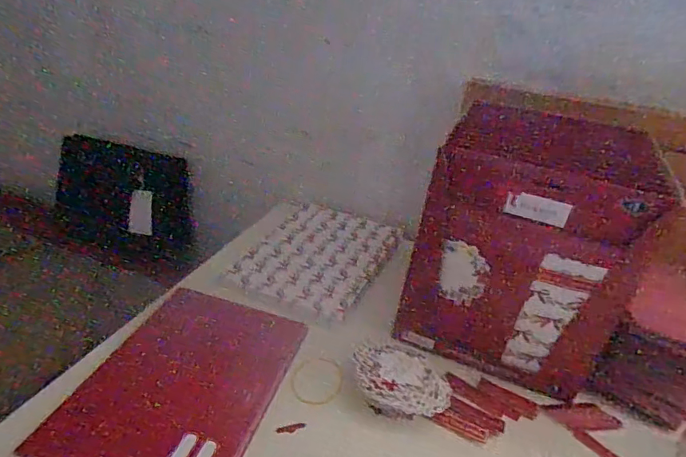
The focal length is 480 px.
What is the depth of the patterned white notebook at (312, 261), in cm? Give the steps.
Edge pixels: (223, 280), (401, 231)
True span ≈ 27.0 cm
Span in the image = √((401 - 223)² + (280 - 231)²) = 185 px
Distance from the camera = focal length · true span / span in the image = 480 · 27.0 / 185 = 70.1 cm
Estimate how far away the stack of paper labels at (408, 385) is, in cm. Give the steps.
Edge pixels: (356, 384), (450, 385)
True span ≈ 9.5 cm
Span in the image = √((450 - 356)² + (385 - 384)²) = 94 px
Distance from the camera = focal length · true span / span in the image = 480 · 9.5 / 94 = 48.5 cm
